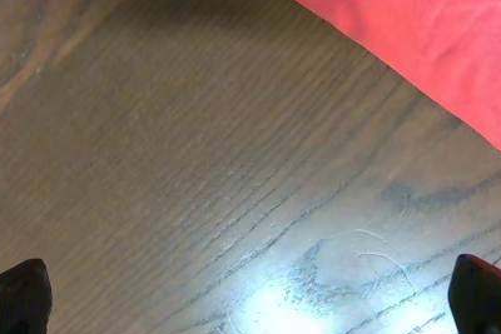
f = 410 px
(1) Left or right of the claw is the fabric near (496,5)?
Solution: right
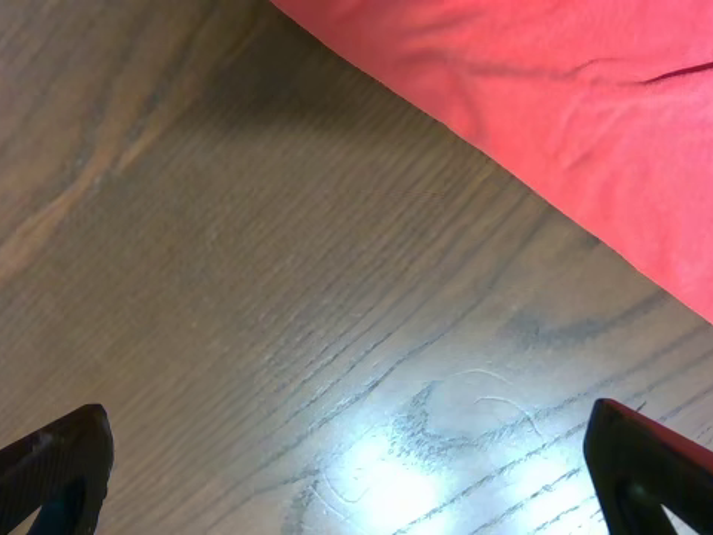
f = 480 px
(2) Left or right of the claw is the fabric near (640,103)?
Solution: right
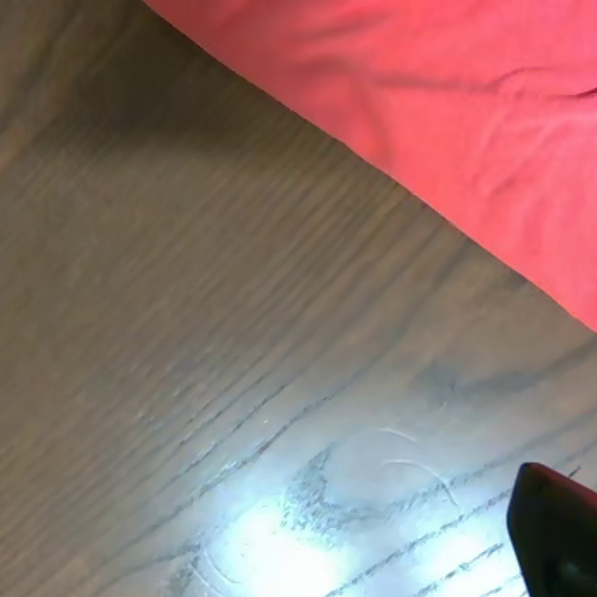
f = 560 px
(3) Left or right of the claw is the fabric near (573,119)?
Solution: right
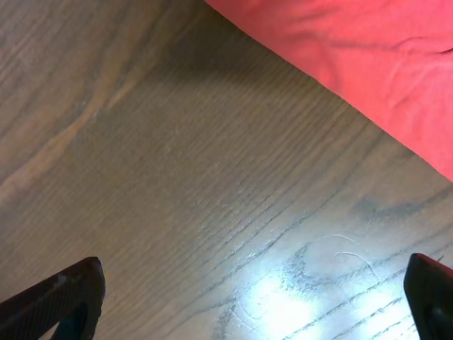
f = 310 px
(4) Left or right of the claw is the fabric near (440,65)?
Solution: right
